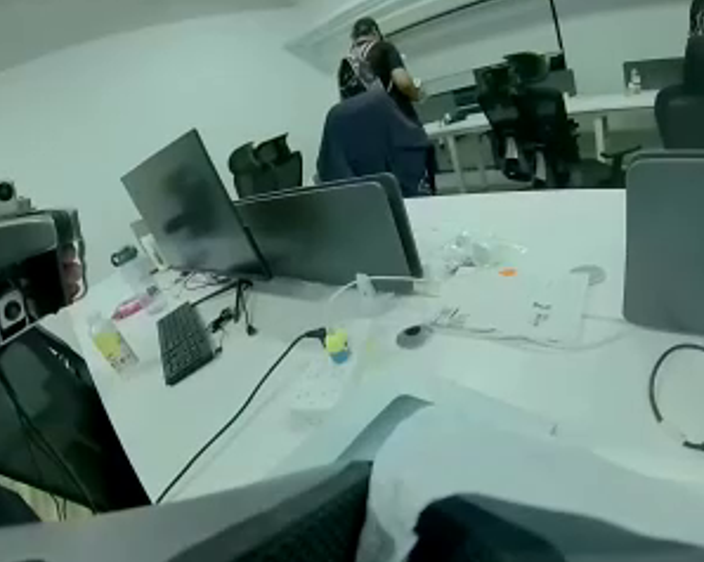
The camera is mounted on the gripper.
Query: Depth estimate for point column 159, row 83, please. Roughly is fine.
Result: 2.8 meters
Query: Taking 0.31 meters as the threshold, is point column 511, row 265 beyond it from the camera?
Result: yes
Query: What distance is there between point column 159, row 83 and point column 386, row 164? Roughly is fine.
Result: 2.6 meters
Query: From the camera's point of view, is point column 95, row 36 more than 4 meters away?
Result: no
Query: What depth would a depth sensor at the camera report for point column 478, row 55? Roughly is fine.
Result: 3.1 meters
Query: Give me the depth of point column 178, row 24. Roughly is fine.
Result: 2.8 meters
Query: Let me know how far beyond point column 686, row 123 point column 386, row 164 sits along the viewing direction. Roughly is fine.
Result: 0.7 meters
